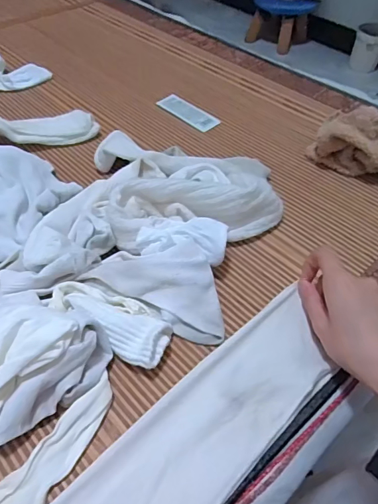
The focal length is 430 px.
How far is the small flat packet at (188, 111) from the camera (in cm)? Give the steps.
Endpoints: (162, 98), (215, 127)
Actual size ≈ 9.5 cm
Size in pixels = √((215 − 162)² + (127 − 98)²) = 60 px
Distance = focal length × actual size / size in pixels = 430 × 9.5 / 60 = 68.1 cm
